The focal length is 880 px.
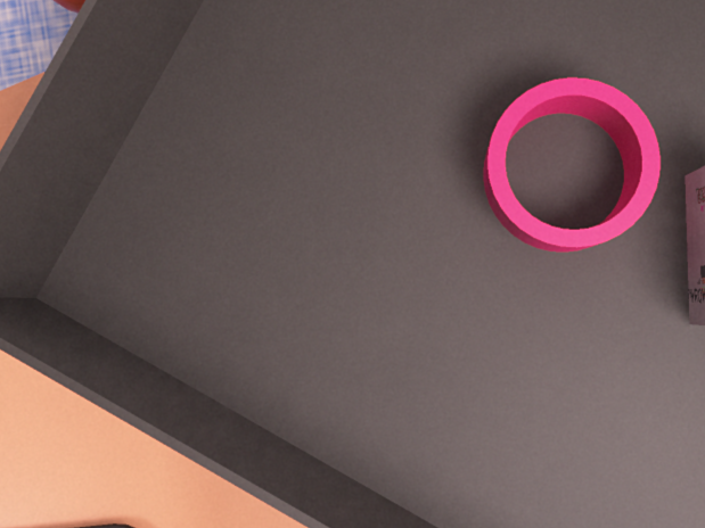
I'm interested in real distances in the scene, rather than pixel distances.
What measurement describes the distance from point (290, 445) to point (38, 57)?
0.295m

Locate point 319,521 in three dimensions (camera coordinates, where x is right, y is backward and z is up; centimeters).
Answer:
(-1.6, -42.3, -12.2)

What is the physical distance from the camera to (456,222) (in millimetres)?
539

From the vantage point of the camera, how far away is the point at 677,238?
52.6cm

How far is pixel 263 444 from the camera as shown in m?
0.507

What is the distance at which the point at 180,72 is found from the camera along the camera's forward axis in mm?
560

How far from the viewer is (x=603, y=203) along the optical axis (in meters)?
0.531

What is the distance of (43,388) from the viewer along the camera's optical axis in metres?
0.562

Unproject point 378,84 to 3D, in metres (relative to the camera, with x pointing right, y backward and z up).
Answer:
(0.016, -0.547, 0.111)

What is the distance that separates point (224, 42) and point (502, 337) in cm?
25.2

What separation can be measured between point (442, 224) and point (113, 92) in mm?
208

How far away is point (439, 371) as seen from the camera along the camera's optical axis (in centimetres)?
53.6

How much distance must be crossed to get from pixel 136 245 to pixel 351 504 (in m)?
0.210

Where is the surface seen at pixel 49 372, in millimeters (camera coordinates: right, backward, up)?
(-147, -438, -53)

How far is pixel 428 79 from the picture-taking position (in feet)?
1.787

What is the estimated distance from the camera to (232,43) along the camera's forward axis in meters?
0.557
